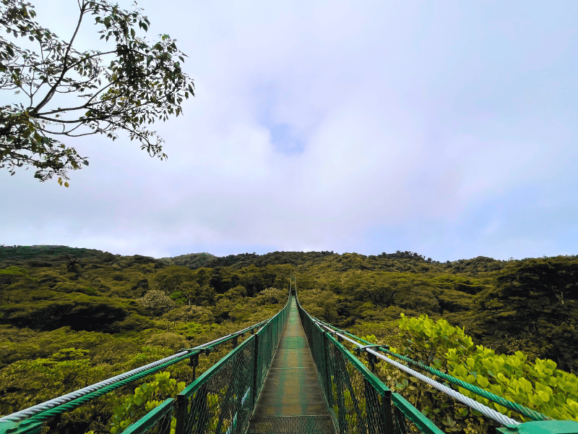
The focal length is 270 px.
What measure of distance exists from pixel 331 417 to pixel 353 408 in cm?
131

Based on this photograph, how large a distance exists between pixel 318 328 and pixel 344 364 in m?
2.09

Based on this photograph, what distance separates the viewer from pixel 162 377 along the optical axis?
2.52 m

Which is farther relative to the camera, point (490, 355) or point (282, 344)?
point (282, 344)

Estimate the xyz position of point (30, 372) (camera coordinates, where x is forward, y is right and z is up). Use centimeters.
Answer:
(749, -729, -438)

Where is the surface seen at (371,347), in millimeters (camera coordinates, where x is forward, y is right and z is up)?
(2290, 711, -1124)

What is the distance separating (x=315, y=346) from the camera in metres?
5.36

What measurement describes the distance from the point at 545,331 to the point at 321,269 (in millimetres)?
48639

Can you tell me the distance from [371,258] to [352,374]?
73997 mm

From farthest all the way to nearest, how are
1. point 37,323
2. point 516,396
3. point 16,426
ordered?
point 37,323 → point 516,396 → point 16,426

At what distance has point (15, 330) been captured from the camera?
16.9 metres

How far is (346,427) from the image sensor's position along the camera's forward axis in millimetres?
2467

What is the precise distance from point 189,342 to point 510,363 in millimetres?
11646

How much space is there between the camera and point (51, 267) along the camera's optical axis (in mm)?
40766

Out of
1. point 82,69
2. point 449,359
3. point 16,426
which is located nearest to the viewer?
point 16,426

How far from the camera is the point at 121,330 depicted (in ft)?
63.1

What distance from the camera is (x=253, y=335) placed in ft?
12.5

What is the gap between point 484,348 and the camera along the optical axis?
7.52 ft

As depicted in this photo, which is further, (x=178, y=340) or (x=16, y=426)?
(x=178, y=340)

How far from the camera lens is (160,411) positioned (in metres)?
1.21

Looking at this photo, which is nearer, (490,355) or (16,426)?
(16,426)

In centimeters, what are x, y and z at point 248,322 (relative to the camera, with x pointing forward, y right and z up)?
(1542, -237, -615)

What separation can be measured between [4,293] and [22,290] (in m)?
1.00
